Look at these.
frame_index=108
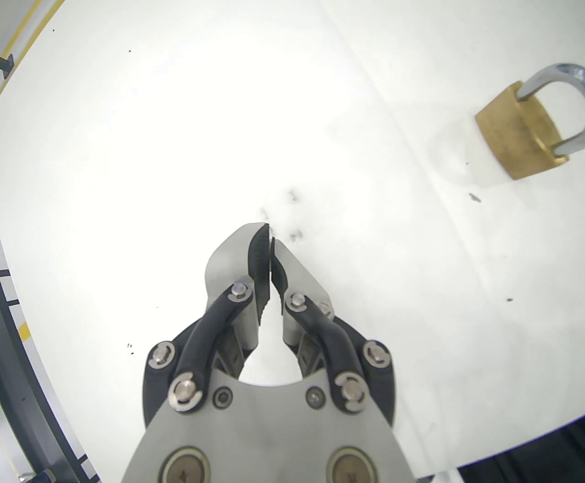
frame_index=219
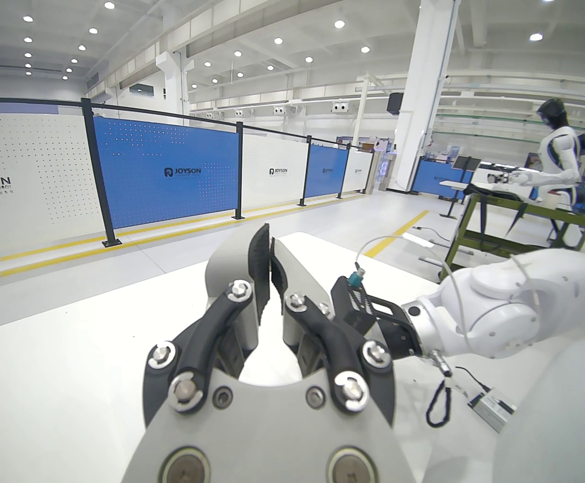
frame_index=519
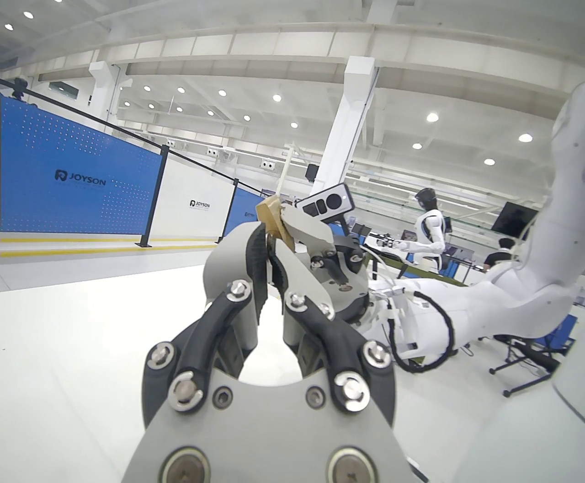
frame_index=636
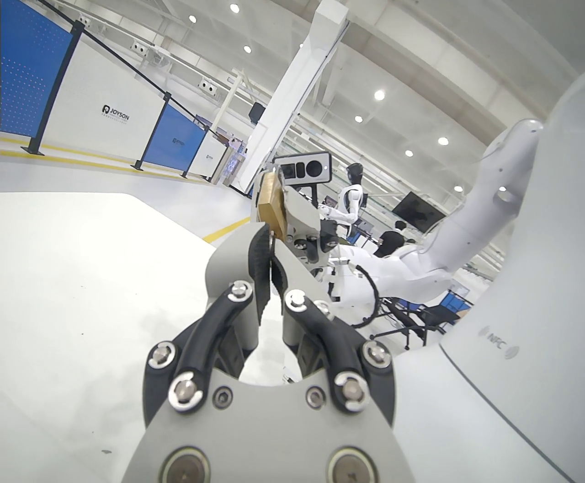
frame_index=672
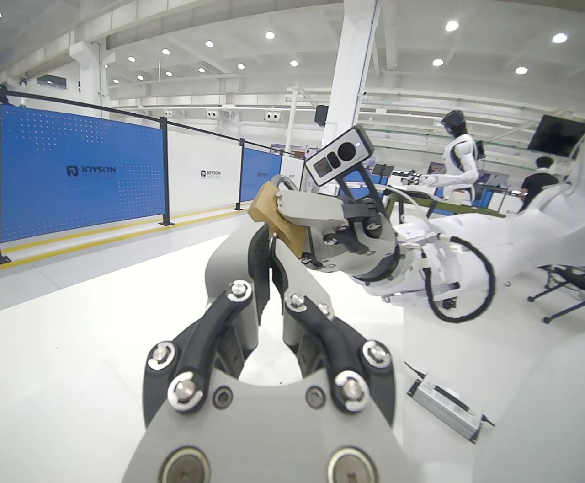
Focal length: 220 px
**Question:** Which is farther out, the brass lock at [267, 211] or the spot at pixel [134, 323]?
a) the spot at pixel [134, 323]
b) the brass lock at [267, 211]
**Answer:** a)

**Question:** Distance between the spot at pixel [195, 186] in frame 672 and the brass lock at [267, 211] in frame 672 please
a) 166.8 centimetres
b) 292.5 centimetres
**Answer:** b)

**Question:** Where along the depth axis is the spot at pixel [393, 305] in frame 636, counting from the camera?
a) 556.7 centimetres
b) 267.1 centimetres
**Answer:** b)

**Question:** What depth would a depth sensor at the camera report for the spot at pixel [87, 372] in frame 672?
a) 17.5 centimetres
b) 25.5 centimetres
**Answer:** b)

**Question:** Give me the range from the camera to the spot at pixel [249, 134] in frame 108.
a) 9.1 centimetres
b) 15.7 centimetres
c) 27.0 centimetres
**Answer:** b)

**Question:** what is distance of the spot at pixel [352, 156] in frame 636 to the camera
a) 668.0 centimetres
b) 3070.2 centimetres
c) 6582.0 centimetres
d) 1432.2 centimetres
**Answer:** a)

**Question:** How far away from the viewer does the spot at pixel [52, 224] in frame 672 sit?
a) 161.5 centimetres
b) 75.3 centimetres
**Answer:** a)

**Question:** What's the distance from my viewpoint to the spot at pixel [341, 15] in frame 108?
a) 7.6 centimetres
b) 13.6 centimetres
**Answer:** b)

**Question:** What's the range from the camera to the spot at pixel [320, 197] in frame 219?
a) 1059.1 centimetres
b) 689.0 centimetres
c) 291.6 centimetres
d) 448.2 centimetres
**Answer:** d)

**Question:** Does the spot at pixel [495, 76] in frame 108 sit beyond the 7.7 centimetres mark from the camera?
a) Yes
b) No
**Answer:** a)

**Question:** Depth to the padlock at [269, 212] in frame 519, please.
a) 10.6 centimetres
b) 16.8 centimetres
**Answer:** b)

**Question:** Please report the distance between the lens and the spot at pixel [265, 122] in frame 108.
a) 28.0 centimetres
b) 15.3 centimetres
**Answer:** b)

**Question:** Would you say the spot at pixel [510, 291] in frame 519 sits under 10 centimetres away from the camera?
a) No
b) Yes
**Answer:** a)

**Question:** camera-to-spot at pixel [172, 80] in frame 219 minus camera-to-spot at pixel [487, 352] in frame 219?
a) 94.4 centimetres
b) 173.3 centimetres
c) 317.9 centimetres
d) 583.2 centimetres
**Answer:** d)

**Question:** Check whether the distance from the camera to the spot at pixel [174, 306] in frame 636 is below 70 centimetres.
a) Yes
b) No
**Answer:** a)

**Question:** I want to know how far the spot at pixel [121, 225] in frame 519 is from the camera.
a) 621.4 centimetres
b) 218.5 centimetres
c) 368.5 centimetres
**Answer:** b)

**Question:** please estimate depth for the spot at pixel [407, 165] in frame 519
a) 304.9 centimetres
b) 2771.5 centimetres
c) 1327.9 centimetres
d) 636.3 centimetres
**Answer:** d)

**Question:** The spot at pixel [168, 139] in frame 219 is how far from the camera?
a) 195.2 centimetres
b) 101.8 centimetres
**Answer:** a)

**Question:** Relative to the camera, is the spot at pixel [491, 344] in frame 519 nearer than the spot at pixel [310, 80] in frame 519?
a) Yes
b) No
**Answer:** a)

